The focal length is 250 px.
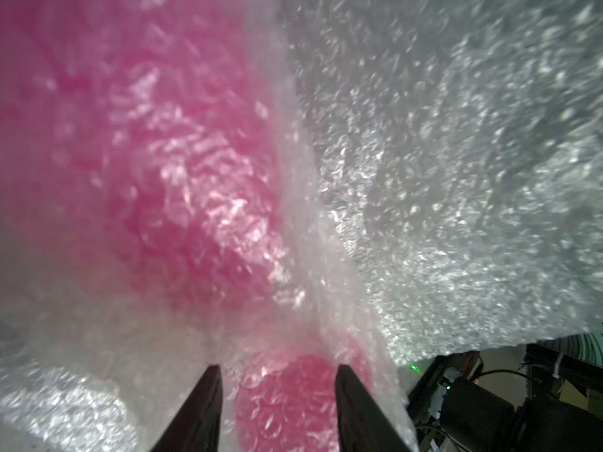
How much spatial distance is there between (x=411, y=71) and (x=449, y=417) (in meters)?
0.343

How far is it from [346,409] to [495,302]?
0.132 metres

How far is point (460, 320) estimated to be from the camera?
0.178m

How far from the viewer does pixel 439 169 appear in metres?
0.121

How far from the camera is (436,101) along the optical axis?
0.347ft

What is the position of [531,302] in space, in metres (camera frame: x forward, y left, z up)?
(0.158, -0.131, -0.041)

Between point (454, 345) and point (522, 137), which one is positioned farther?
point (454, 345)

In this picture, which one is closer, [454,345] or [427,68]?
[427,68]

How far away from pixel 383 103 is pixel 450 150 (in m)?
0.036

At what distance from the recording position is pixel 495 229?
136 millimetres

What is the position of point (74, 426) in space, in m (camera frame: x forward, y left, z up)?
(0.109, 0.107, -0.089)

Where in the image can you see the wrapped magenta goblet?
(175,203)

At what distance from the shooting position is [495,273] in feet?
0.498

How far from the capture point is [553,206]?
122 millimetres

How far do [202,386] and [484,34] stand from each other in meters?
0.145

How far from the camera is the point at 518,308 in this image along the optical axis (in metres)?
0.163

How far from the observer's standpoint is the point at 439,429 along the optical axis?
0.999 ft

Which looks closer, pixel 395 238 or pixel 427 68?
pixel 427 68
